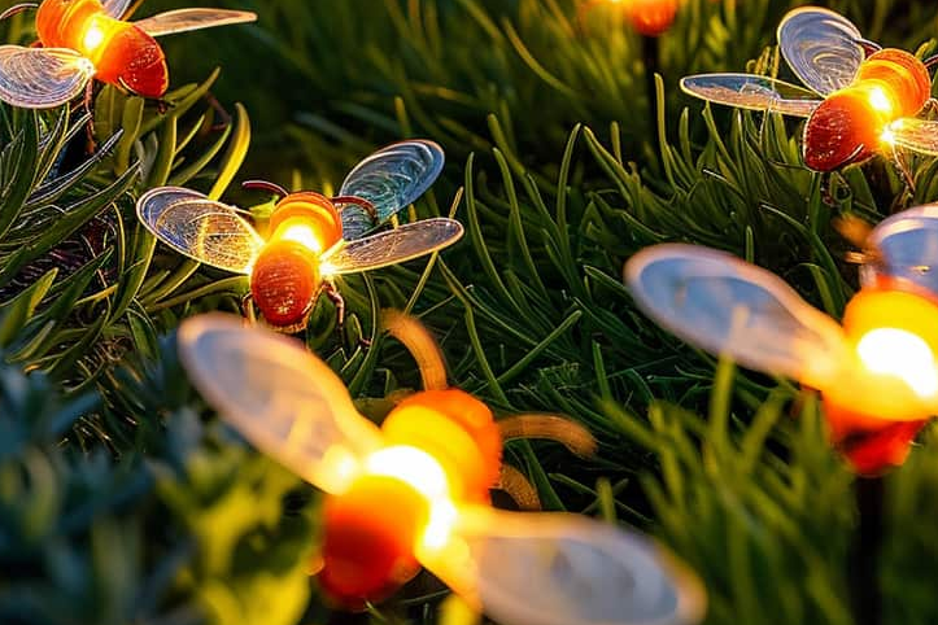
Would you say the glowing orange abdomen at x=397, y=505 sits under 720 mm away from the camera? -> Yes
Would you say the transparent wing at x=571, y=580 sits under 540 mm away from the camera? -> Yes
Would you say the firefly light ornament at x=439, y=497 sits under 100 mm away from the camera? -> No
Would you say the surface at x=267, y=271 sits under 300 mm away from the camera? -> No
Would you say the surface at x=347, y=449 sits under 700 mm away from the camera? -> Yes
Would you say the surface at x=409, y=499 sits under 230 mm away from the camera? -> No
